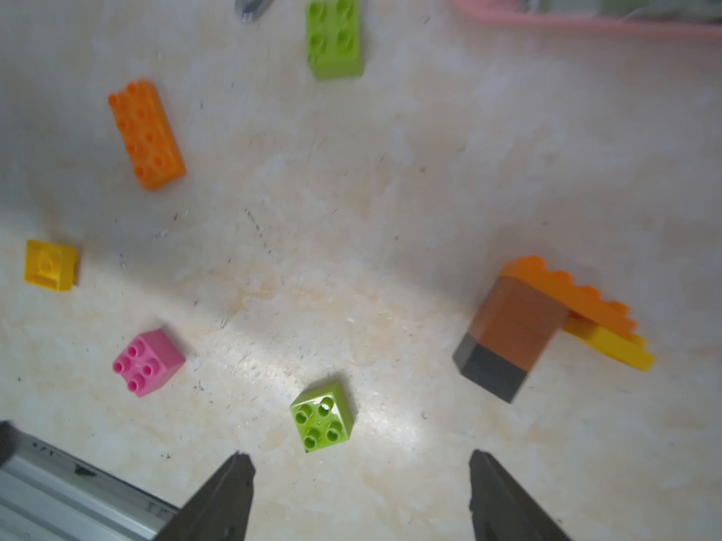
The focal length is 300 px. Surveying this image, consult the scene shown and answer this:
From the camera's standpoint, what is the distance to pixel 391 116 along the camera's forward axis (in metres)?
0.20

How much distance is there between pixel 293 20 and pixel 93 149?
0.568ft

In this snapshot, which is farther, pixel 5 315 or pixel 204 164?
pixel 5 315

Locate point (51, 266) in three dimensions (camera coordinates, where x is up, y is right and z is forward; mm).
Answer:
(2, -230, 227)

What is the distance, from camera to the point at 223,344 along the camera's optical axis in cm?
22.1

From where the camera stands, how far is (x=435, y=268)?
0.642 ft

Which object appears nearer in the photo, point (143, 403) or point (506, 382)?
point (506, 382)

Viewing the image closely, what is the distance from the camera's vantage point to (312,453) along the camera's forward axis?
0.21 meters

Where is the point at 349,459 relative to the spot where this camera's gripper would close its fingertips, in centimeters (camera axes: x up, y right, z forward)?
(-6.9, -0.9, 11.6)

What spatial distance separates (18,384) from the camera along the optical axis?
250 mm

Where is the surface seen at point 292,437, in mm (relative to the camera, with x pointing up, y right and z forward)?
(-113, -49, 214)

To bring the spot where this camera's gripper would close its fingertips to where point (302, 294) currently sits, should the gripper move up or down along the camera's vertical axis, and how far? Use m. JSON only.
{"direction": "up", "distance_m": 0.039}

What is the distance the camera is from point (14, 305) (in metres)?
0.25

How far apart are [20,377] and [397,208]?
33.4 centimetres

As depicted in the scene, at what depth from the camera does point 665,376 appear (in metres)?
0.18

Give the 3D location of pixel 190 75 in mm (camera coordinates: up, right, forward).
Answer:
(127, -120, 219)

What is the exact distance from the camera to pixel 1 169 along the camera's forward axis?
0.811 feet

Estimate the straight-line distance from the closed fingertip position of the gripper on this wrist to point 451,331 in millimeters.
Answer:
119

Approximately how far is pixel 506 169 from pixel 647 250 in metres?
0.09

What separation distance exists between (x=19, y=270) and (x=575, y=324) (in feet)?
1.33

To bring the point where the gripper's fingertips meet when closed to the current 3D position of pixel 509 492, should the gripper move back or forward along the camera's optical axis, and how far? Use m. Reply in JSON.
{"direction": "back", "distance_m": 0.021}

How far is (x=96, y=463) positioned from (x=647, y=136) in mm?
441

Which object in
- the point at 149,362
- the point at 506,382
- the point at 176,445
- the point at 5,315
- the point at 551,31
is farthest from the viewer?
the point at 5,315

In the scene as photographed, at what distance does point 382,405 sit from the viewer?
0.20m

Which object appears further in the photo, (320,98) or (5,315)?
(5,315)

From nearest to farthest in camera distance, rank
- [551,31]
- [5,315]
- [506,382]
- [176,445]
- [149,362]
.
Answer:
[506,382] → [551,31] → [149,362] → [176,445] → [5,315]

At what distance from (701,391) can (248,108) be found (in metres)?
0.33
